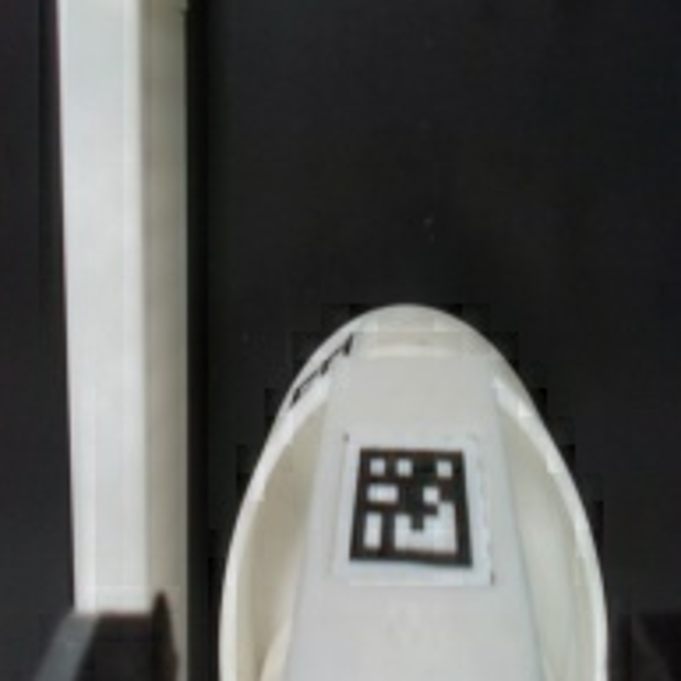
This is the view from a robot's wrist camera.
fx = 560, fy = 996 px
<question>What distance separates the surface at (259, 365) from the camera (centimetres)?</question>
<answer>17.1cm</answer>
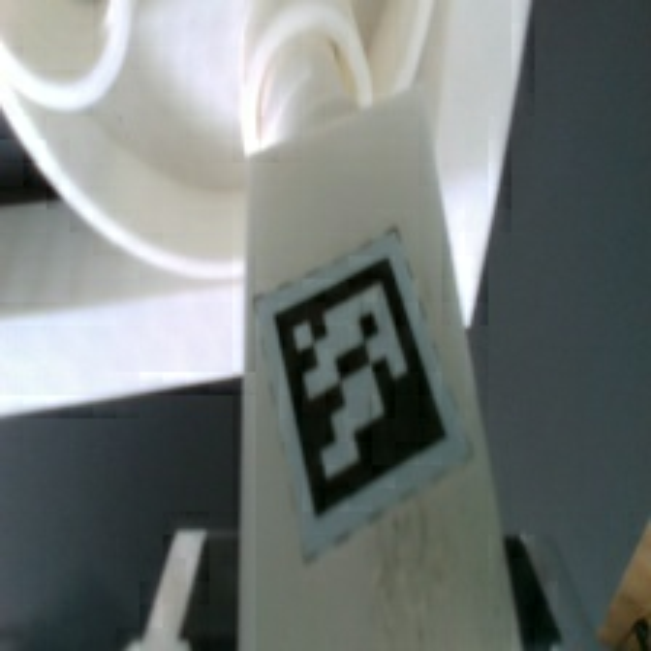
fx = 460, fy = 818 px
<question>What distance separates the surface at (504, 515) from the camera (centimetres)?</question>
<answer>25.8cm</answer>
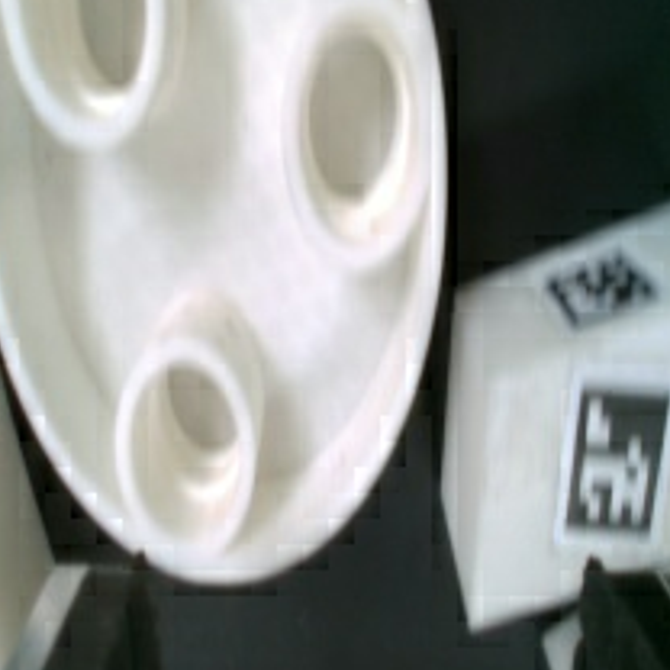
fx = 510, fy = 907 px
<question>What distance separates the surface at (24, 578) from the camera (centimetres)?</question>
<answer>14.6cm</answer>
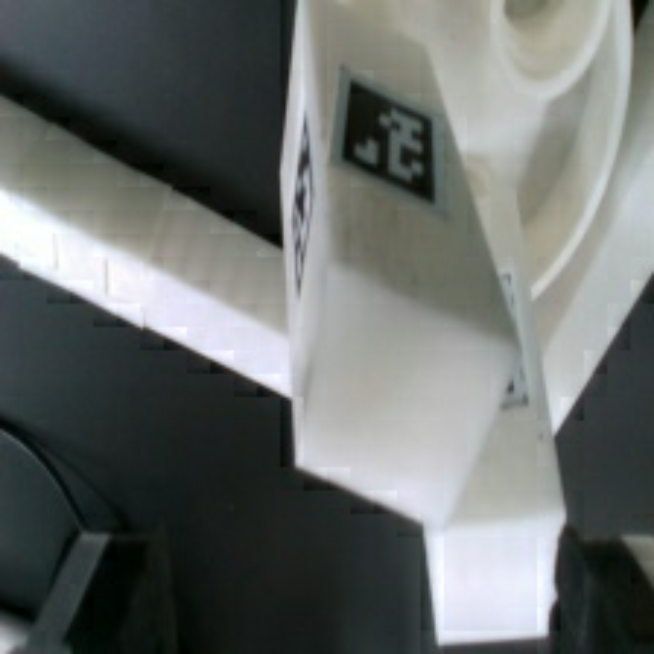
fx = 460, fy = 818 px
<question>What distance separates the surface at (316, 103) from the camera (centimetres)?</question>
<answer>10.0cm</answer>
